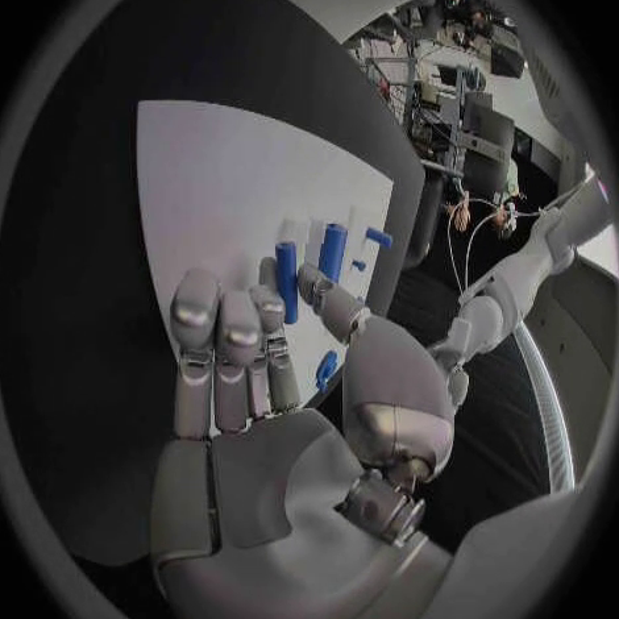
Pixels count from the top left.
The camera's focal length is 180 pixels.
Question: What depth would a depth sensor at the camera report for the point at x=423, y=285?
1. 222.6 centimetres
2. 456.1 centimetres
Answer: 1.

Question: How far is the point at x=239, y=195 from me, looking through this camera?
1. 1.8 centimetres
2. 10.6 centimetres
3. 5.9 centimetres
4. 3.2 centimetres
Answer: 2.

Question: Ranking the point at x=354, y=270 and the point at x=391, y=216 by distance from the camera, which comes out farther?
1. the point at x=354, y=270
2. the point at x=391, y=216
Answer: 2.

